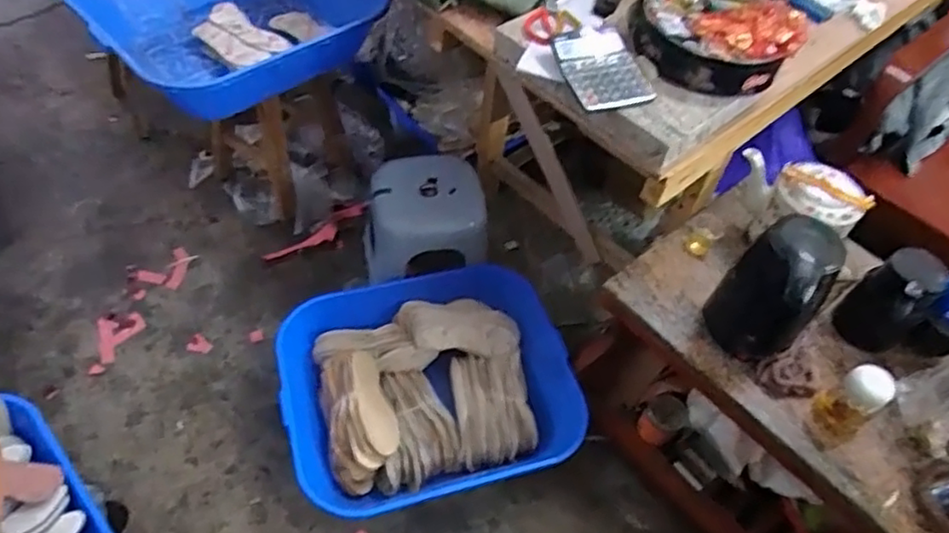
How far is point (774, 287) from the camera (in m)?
0.99
